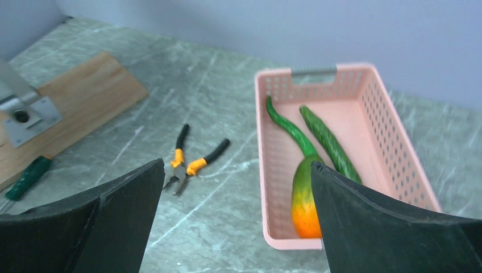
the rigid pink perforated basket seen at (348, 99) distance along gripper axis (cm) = 28.6
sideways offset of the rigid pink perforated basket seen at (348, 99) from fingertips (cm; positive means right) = +20.9
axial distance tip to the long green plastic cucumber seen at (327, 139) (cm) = 17.9
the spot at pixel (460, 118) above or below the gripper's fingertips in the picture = above
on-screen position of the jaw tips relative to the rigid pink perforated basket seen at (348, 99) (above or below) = below
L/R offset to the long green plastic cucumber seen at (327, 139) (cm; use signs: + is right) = +14.2
